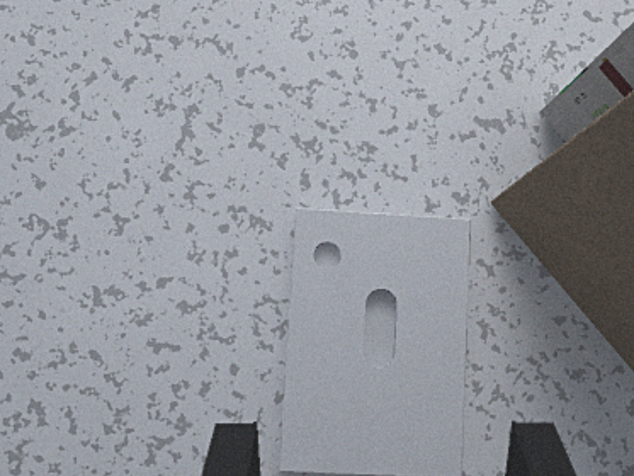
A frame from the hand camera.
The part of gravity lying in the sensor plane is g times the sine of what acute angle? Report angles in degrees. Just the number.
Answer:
8
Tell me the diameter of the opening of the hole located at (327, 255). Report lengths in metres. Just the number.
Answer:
0.01
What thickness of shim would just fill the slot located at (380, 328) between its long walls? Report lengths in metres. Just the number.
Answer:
0.01
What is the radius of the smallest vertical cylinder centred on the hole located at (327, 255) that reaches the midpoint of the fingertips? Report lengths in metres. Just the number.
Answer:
0.06
